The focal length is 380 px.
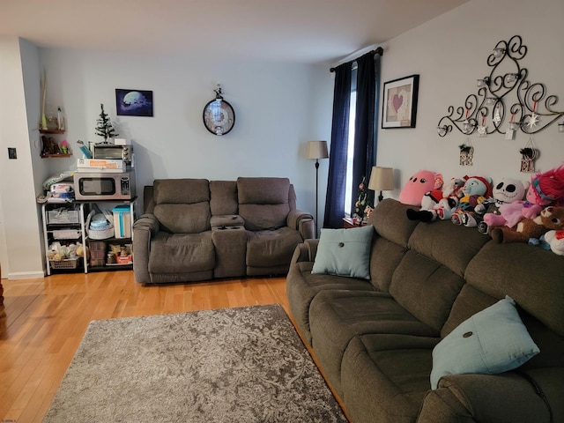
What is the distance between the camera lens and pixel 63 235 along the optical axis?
158 inches

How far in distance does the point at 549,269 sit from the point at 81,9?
336cm

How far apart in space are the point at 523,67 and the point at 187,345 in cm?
279

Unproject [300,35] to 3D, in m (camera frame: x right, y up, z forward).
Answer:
(0.17, 1.59, 3.40)

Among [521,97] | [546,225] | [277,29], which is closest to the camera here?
[546,225]

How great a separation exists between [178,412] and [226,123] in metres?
3.41

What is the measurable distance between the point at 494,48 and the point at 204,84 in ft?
10.4

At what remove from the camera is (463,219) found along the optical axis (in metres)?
2.30

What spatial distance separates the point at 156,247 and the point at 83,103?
196 cm

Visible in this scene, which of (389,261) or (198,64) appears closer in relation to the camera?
(389,261)

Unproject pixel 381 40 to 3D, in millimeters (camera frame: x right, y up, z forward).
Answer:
(942, 1619, 3576)

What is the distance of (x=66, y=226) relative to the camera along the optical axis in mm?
4070

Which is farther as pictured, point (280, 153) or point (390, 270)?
point (280, 153)

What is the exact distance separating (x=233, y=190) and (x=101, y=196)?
1.42 m

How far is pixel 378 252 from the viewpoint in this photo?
112 inches

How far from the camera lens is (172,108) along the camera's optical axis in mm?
4496

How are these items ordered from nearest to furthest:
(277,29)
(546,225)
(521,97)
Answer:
1. (546,225)
2. (521,97)
3. (277,29)

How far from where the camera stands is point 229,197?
444cm

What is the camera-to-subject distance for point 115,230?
4137 millimetres

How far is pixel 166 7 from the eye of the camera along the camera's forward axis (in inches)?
106

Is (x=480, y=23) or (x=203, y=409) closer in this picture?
(x=203, y=409)

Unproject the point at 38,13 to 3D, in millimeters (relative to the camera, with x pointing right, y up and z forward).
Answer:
(-1860, 1511, 2875)

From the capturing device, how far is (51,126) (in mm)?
4109
